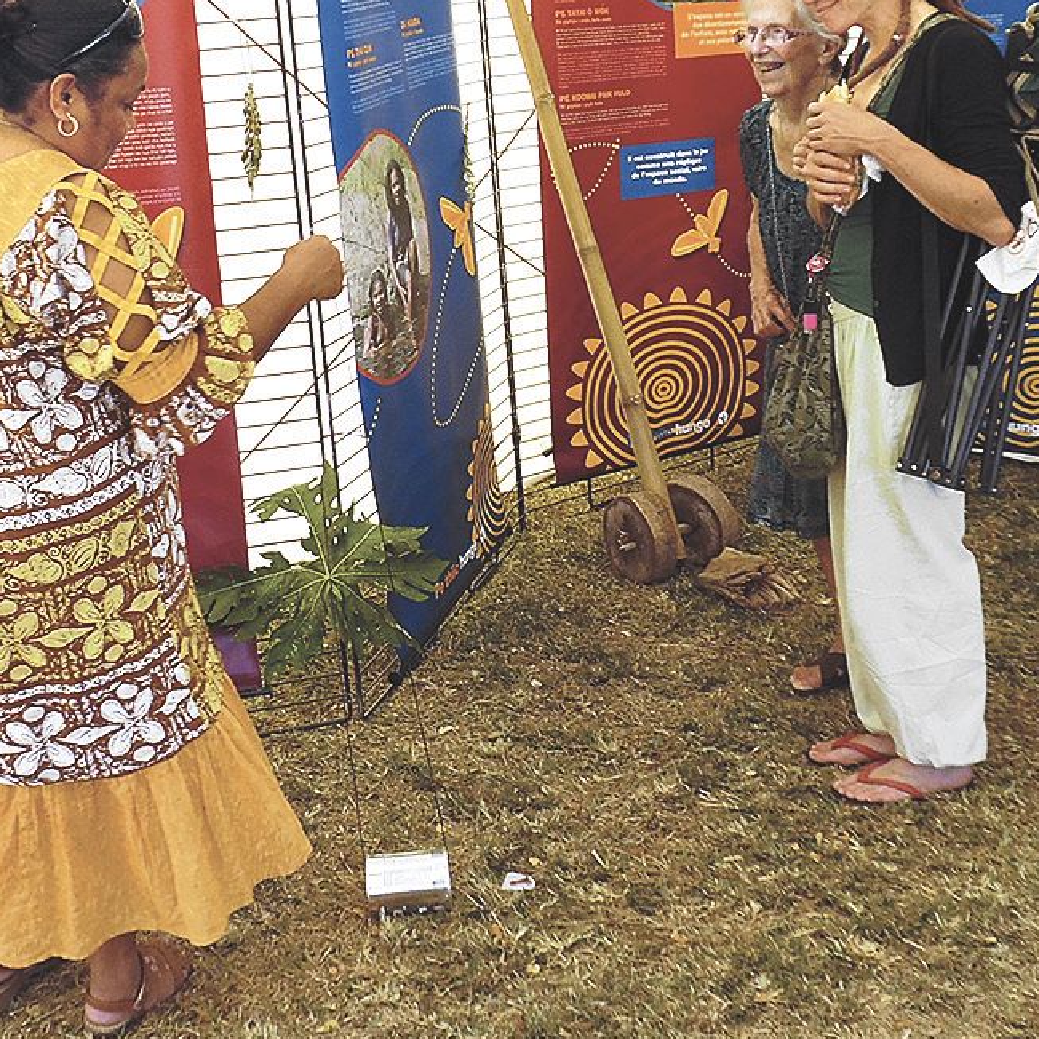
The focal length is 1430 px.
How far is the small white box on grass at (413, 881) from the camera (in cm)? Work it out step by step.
Edge pixels: (364, 881), (451, 881)
Physical span ≈ 17.9 cm
Span in pixels = 451 - 364 = 87 px
Depth = focal length · physical span / span in pixels = 1430 · 17.9 / 87 = 294.2 cm
